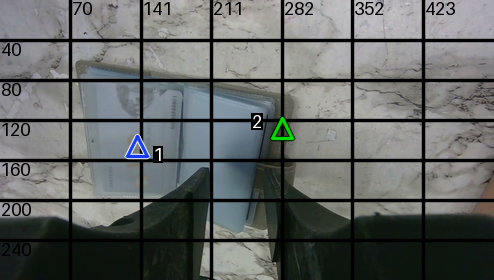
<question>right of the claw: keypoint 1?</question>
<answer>nope</answer>
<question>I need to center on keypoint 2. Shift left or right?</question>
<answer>right</answer>
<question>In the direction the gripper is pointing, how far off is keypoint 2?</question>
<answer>3.6 centimetres</answer>
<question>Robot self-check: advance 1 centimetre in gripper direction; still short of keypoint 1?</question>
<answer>yep</answer>
